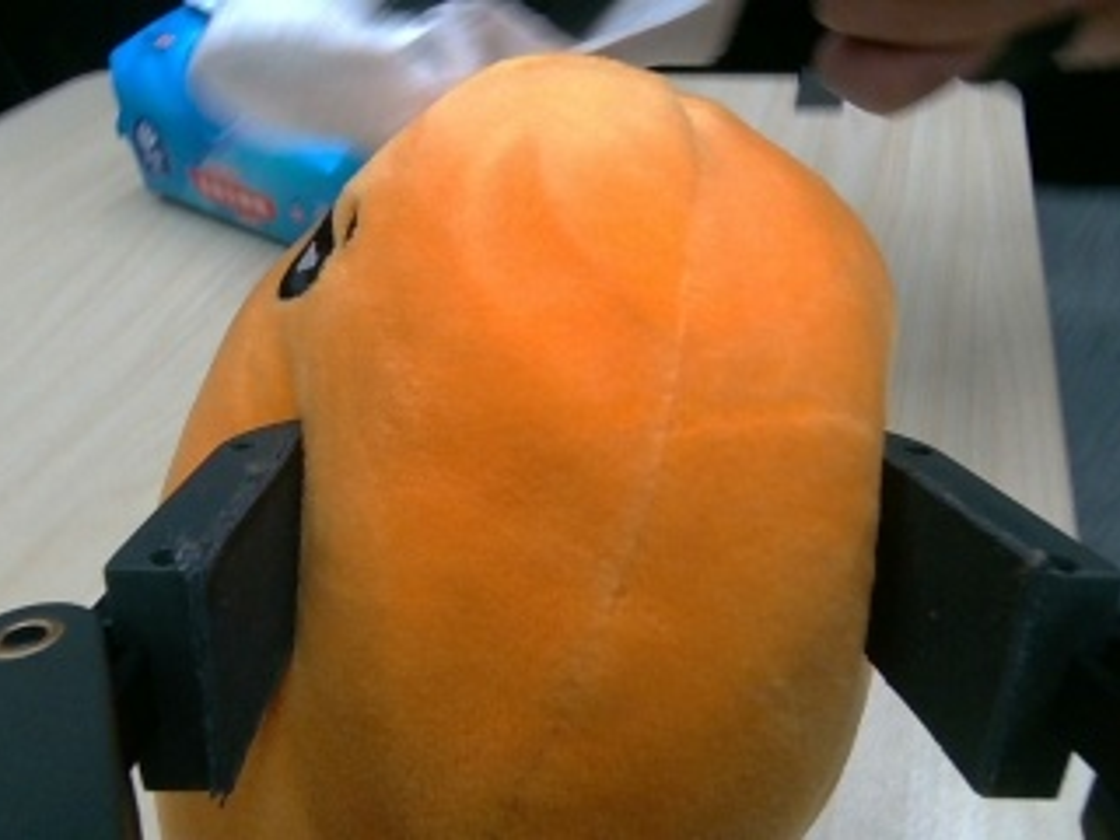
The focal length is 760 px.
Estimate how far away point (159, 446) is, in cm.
24.3
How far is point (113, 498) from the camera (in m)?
0.229
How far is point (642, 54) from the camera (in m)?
0.120
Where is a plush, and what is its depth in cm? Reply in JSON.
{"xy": [565, 337], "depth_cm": 6.9}
